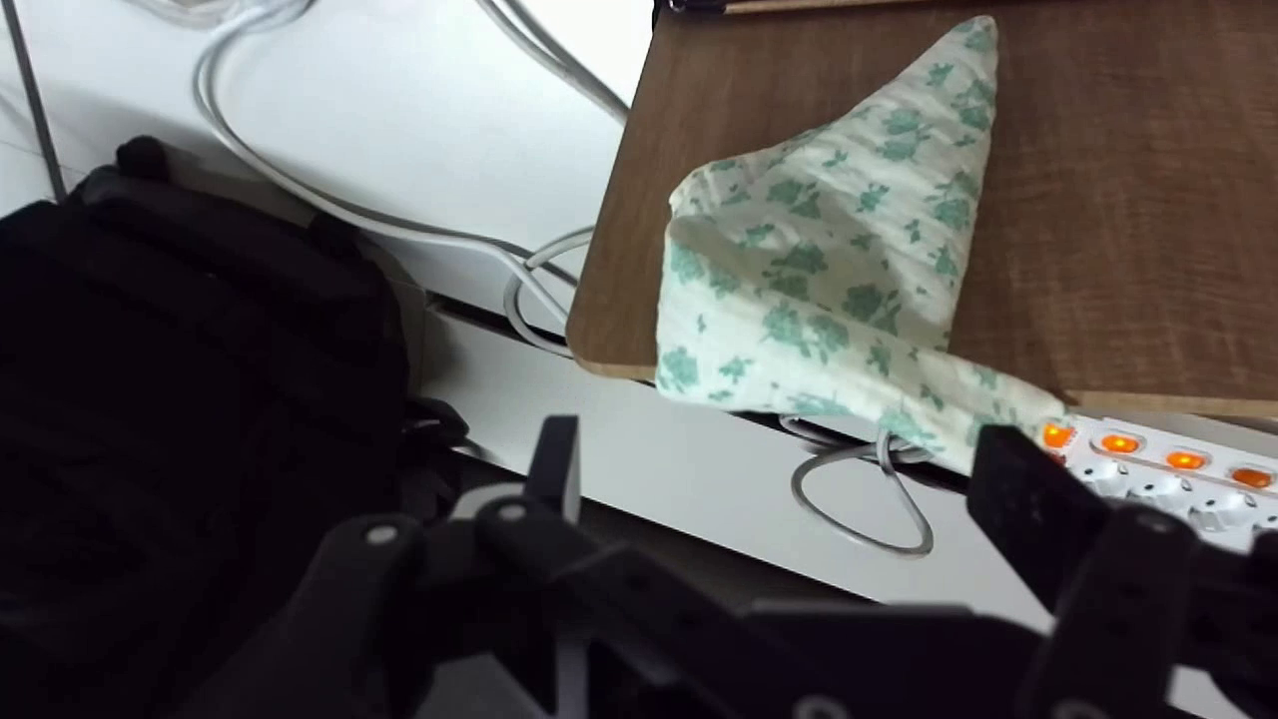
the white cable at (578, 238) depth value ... 535 mm
